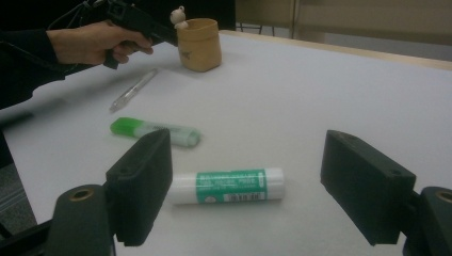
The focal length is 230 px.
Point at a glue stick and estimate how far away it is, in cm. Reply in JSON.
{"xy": [256, 184], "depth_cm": 18.6}
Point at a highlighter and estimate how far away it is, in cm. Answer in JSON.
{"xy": [127, 126], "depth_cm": 28.7}
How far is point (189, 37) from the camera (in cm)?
39.5
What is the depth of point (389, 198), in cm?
6.2
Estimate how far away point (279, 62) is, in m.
0.429
